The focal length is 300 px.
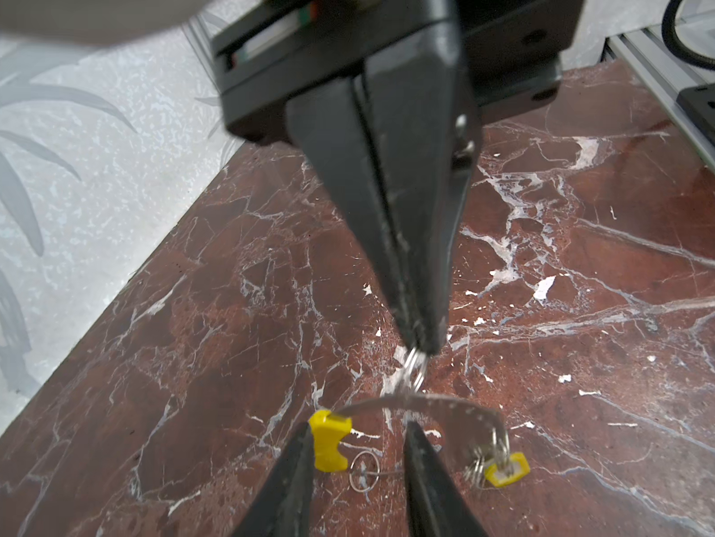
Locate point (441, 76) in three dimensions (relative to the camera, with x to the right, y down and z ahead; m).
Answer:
(0.018, -0.040, 0.066)

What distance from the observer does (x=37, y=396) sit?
0.363 meters

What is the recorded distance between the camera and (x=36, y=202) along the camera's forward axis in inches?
15.93

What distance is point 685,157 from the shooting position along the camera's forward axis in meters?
0.296

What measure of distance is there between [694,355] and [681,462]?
68 mm

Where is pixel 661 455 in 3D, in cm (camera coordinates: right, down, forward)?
(17.4, 9.9, 17.1)

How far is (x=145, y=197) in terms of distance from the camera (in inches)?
20.97

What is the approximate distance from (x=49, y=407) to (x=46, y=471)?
82mm

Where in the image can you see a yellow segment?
(329, 441)

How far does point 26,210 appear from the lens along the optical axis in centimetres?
39.5

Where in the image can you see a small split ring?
[414,368]

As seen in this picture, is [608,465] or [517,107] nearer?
[517,107]

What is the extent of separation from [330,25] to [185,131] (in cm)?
66.3

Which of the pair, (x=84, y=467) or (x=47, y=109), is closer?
(x=84, y=467)

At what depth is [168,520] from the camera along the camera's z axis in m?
0.230

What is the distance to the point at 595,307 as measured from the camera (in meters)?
0.233

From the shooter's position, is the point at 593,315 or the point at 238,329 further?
the point at 238,329

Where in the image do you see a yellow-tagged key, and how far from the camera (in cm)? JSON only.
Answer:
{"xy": [507, 469], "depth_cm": 18.6}

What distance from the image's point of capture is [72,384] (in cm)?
35.8

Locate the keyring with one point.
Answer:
[441, 403]

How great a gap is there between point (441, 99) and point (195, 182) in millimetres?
672
